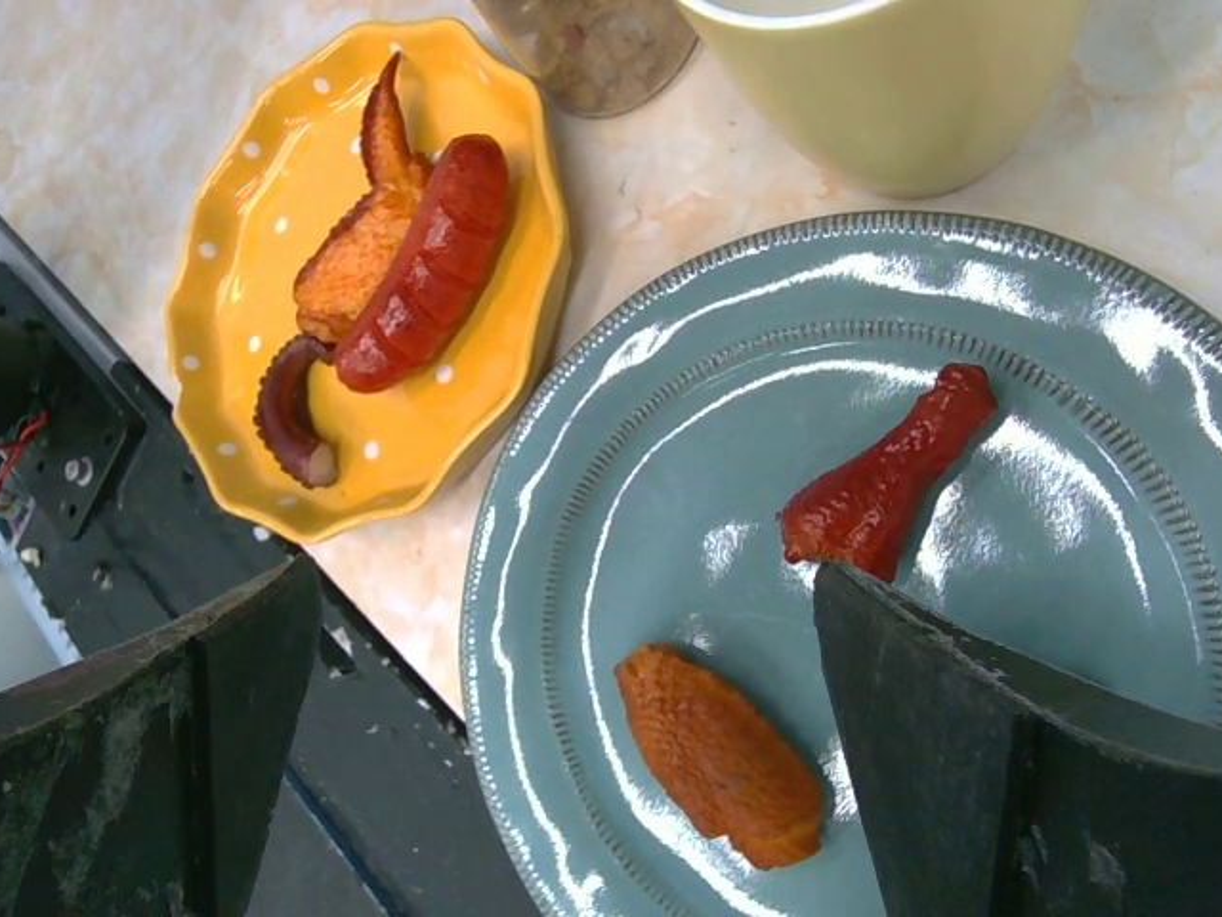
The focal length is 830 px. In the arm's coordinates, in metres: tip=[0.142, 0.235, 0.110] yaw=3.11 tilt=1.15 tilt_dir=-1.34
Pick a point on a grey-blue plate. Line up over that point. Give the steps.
Grey-blue plate: pixel (1150, 543)
Spot straight below the gripper: (737, 599)
Gap right in the picture ≈ 0.097 m
Gap up in the picture ≈ 0.010 m
Picture right, in the arm's axes = (cos(yaw), sin(yaw)) = (cos(3.11), sin(3.11)) = (-1.000, 0.032)
Picture up, in the arm's axes = (-sin(yaw), cos(yaw)) = (-0.032, -1.000)
Move = gap right * picture right + gap up * picture up = 0.097 * (-1.000, 0.032) + 0.010 * (-0.032, -1.000) = (-0.097, -0.007) m
Target = tip + move = (0.142, 0.235) + (-0.097, -0.007) = (0.045, 0.228) m
Distance to move = sqrt((-0.097)^2 + (-0.007)^2) = 0.097 m
Lined up to begin with (within 0.02 m)? 0.097 >= 0.02, so no
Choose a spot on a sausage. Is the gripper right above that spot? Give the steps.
Sausage: pixel (426, 297)
Spot straight below the gripper: (737, 599)
Gap right in the picture ≈ -0.092 m
Gap up in the picture ≈ 0.097 m
Picture right, in the arm's axes = (cos(yaw), sin(yaw)) = (cos(3.11), sin(3.11)) = (-1.000, 0.032)
Picture up, in the arm's axes = (-sin(yaw), cos(yaw)) = (-0.032, -1.000)
Move = gap right * picture right + gap up * picture up = -0.092 * (-1.000, 0.032) + 0.097 * (-0.032, -1.000) = (0.089, -0.100) m
Target = tip + move = (0.142, 0.235) + (0.089, -0.100) = (0.231, 0.135) m
Distance to move = sqrt(0.089^2 + (-0.100)^2) = 0.134 m
Lined up (within 0.02 m)? 0.134 >= 0.02, so no
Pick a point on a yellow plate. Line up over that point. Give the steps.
Yellow plate: pixel (415, 430)
Spot straight below the gripper: (737, 599)
Gap right in the picture ≈ -0.115 m
Gap up in the picture ≈ 0.060 m
Picture right, in the arm's axes = (cos(yaw), sin(yaw)) = (cos(3.11), sin(3.11)) = (-1.000, 0.032)
Picture up, in the arm's axes = (-sin(yaw), cos(yaw)) = (-0.032, -1.000)
Move = gap right * picture right + gap up * picture up = -0.115 * (-1.000, 0.032) + 0.060 * (-0.032, -1.000) = (0.113, -0.064) m
Target = tip + move = (0.142, 0.235) + (0.113, -0.064) = (0.255, 0.171) m
Distance to move = sqrt(0.113^2 + (-0.064)^2) = 0.130 m
Lined up to begin with (within 0.02 m)? 0.130 >= 0.02, so no
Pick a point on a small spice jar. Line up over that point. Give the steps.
Small spice jar: pixel (600, 48)
Spot straight below the gripper: (737, 599)
Gap right in the picture ≈ -0.030 m
Gap up in the picture ≈ 0.169 m
Picture right, in the arm's axes = (cos(yaw), sin(yaw)) = (cos(3.11), sin(3.11)) = (-1.000, 0.032)
Picture up, in the arm's axes = (-sin(yaw), cos(yaw)) = (-0.032, -1.000)
Move = gap right * picture right + gap up * picture up = -0.030 * (-1.000, 0.032) + 0.169 * (-0.032, -1.000) = (0.025, -0.170) m
Target = tip + move = (0.142, 0.235) + (0.025, -0.170) = (0.167, 0.065) m
Distance to move = sqrt(0.025^2 + (-0.170)^2) = 0.172 m
Lined up to begin with (within 0.02 m)? 0.172 >= 0.02, so no
